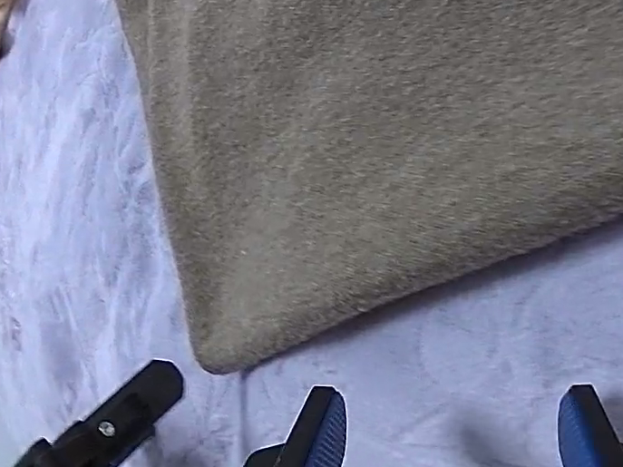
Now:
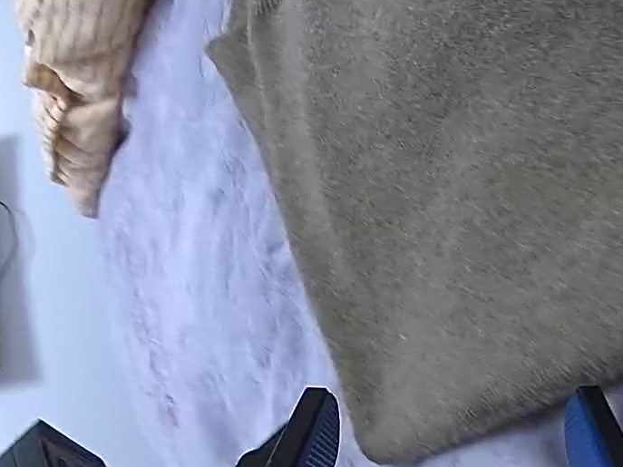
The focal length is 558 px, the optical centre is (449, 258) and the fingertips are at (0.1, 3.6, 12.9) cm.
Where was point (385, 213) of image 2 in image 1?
[242, 138]
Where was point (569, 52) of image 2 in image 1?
[420, 15]
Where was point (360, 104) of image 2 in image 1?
[238, 39]
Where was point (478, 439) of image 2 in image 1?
[300, 347]
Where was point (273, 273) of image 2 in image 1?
[131, 192]
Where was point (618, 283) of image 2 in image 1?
[430, 207]
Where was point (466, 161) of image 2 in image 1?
[319, 98]
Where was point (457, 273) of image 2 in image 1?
[297, 193]
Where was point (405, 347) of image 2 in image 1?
[244, 261]
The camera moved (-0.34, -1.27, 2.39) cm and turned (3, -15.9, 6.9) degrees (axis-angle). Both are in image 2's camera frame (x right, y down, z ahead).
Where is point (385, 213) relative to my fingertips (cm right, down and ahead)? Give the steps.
In image 1: (242, 138)
Lens distortion: too large to triangulate
Estimated depth ≈ 18.4 cm
Right of the camera = (x - centre x) * depth / focal length = (385 - 449) * 18.4 / 558 = -2.1 cm
Down from the camera = (y - centre y) * depth / focal length = (213 - 258) * 18.4 / 558 = -1.5 cm
Offset = (right, down, depth) - fingertips = (-2.1, -1.5, 18.4) - (0.1, 3.6, 12.9) = (-2.2, -5.1, 5.5) cm
Between the fingers? no
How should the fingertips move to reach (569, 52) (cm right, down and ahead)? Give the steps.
In image 1: (420, 15)
Lens distortion: too large to triangulate
Estimated depth ≈ 12.2 cm
Right of the camera ≈ 2.8 cm
Down from the camera ≈ -4.8 cm
Offset = (right, down, depth) - fingertips = (2.8, -4.8, 12.2) - (0.1, 3.6, 12.9) = (2.7, -8.4, -0.7) cm
Between the fingers? no
